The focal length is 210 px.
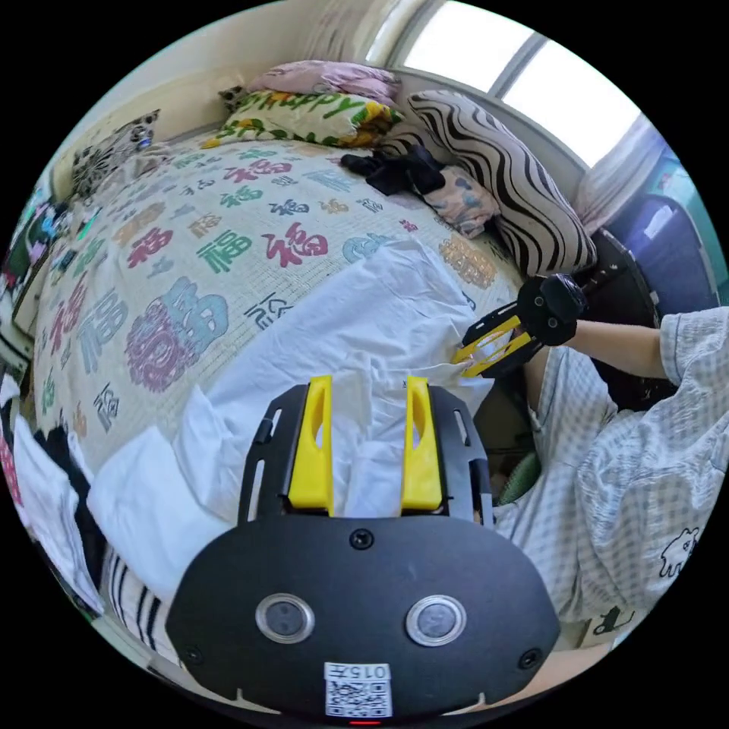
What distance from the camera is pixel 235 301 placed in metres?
0.342

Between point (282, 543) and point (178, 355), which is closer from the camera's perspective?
point (282, 543)

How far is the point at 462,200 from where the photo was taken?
0.595 meters

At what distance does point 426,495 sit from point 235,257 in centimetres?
52.0

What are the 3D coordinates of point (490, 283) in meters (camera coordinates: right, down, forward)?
(0.386, -0.282, 0.576)

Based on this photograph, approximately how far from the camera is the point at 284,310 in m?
0.366

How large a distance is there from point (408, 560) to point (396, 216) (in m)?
0.758

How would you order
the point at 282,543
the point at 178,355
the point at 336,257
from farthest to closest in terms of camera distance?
1. the point at 336,257
2. the point at 178,355
3. the point at 282,543

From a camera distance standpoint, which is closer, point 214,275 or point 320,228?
point 214,275

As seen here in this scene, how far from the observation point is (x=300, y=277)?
39.5cm

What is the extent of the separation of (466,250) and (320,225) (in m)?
0.485

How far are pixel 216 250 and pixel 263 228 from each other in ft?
0.411

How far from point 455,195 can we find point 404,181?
0.208 meters

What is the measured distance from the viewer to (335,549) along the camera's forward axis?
44 millimetres

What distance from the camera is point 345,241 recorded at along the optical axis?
0.458 metres

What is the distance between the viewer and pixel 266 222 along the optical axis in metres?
0.418

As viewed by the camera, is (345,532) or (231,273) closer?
(345,532)

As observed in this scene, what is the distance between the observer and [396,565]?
40 mm

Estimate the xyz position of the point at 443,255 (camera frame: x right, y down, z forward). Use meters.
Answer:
(0.221, -0.345, 0.551)

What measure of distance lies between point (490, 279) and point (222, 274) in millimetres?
738

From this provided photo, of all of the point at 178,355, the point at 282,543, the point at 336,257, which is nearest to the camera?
the point at 282,543

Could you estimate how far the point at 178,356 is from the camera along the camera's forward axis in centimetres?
28.6

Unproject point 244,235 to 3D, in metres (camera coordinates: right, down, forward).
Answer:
(-0.290, -0.322, 0.391)
